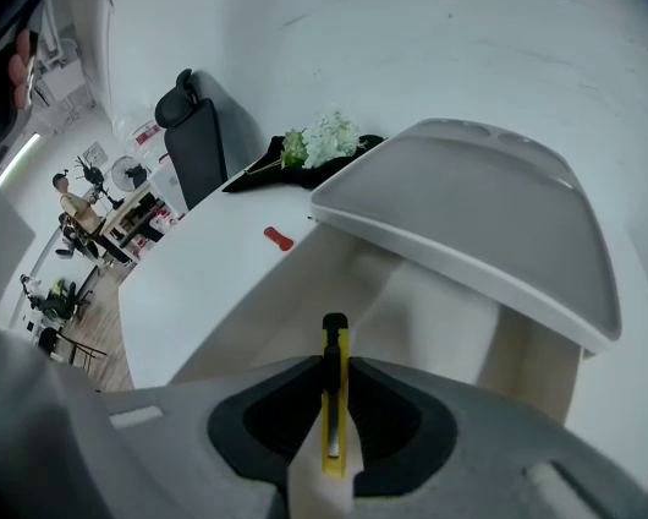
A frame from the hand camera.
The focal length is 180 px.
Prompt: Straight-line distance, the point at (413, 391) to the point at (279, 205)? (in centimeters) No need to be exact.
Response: Approximately 31 cm

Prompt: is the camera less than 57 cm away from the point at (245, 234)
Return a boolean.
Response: True

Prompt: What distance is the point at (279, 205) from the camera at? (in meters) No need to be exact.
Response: Approximately 0.31 m

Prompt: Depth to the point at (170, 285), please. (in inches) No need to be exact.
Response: Approximately 10 in

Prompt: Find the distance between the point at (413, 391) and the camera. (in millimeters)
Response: Approximately 59 mm

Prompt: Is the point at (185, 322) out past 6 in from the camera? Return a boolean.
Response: True

